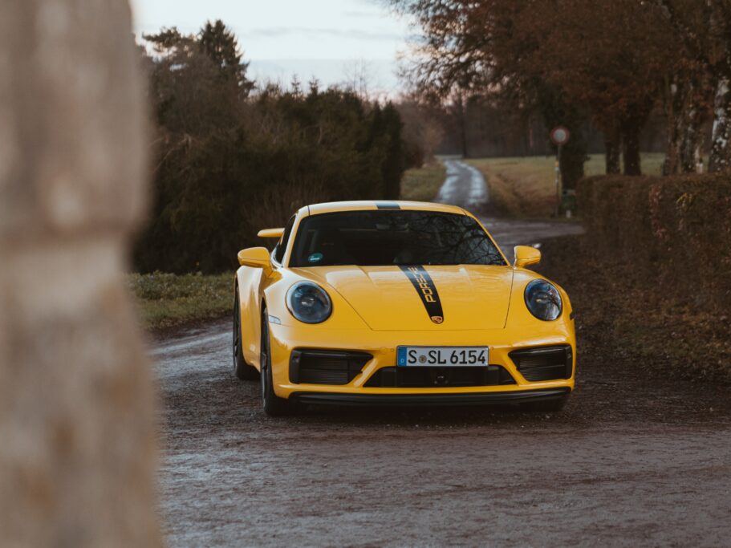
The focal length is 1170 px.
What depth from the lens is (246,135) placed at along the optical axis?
107 ft

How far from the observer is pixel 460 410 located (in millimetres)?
7938

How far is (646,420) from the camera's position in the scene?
24.2 ft

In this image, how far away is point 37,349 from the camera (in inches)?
36.7

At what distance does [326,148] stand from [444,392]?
2765 cm

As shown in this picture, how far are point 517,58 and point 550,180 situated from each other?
34.0 m

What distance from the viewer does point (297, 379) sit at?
712cm

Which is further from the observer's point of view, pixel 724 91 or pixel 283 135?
pixel 283 135

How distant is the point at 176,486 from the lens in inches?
216

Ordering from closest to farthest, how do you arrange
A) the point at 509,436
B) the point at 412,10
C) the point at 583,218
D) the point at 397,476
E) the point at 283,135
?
the point at 397,476
the point at 509,436
the point at 583,218
the point at 283,135
the point at 412,10

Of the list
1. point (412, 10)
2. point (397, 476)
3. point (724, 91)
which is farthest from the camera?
point (412, 10)

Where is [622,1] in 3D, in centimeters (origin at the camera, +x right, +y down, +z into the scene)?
(549, -584, 2491)

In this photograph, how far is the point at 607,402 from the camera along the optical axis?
815 centimetres

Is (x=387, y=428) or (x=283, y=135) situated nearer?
(x=387, y=428)

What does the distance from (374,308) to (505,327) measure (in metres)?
0.83

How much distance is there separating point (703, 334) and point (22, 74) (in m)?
11.2

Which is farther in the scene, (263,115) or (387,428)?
(263,115)

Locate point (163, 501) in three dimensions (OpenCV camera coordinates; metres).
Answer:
(-0.89, 1.00, 5.17)

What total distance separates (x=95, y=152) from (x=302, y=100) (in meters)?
36.6

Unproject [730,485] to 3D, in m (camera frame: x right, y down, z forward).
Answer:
(1.71, 0.99, 5.43)

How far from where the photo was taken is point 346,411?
7.80 m

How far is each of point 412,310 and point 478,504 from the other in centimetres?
233

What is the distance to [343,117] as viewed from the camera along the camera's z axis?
38.0m
